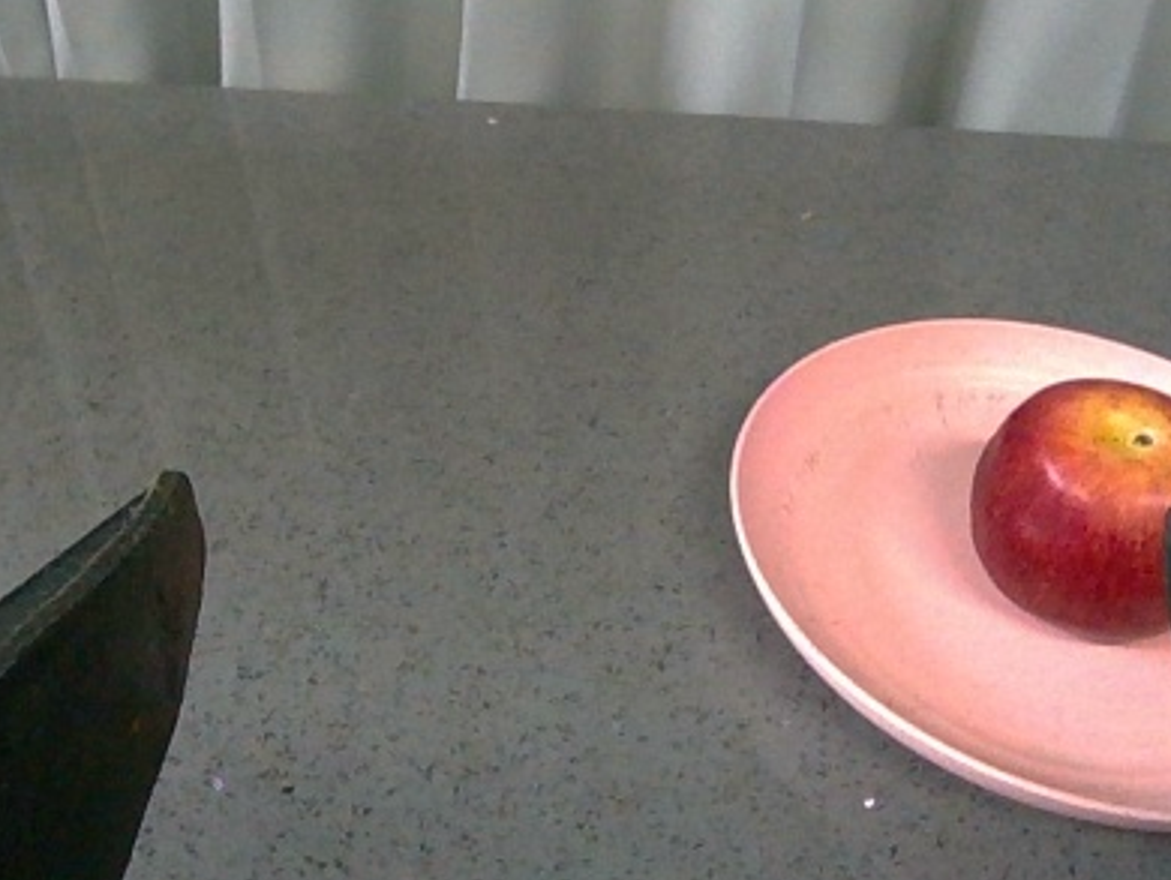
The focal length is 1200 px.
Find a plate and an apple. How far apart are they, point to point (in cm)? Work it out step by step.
Plate: at (854, 458), depth ≈ 45.7 cm
Apple: at (1082, 473), depth ≈ 36.2 cm
Difference across the image ≈ 4.8 cm
Depth difference = 45.7 − 36.2 = 9.5 cm
Straight-line distance = √(difference across the image² + depth difference²) = √(4.8² + 9.5²) = 10.6 cm
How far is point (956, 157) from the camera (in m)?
0.69
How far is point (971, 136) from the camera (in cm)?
71.9
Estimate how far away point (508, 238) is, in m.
0.61
